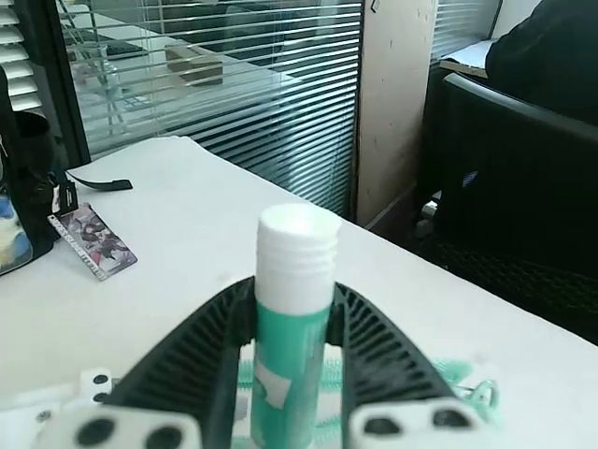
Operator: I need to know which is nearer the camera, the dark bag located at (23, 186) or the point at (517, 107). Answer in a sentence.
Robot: Between the dark bag located at (23, 186) and the point at (517, 107), the one that comes first in depth is the dark bag located at (23, 186).
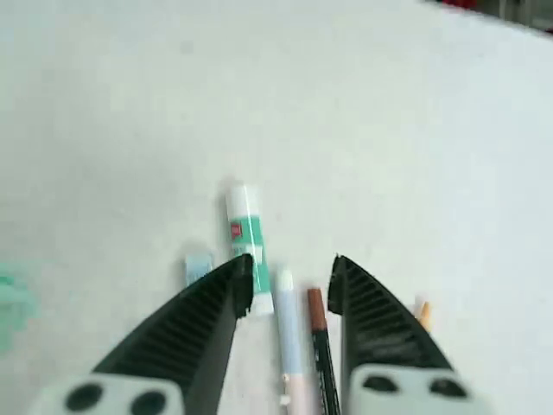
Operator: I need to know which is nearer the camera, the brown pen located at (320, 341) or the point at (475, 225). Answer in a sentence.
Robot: Between the brown pen located at (320, 341) and the point at (475, 225), the one that comes first in depth is the brown pen located at (320, 341).
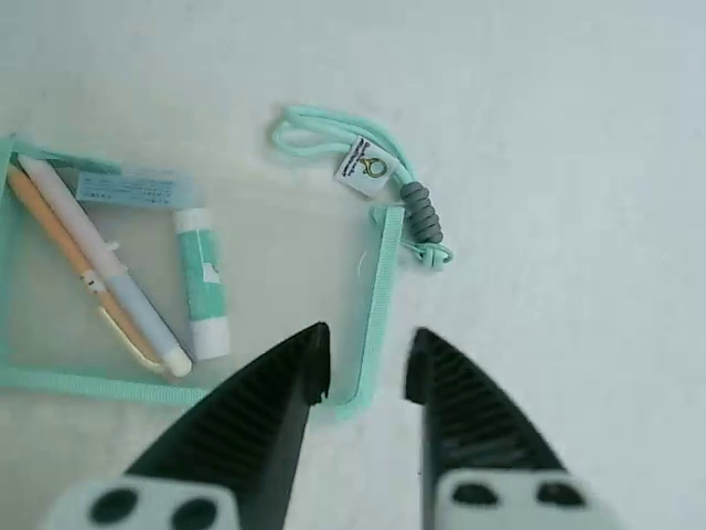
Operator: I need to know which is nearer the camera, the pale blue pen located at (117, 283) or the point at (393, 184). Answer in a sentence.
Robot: Between the pale blue pen located at (117, 283) and the point at (393, 184), the one that comes first in depth is the pale blue pen located at (117, 283).
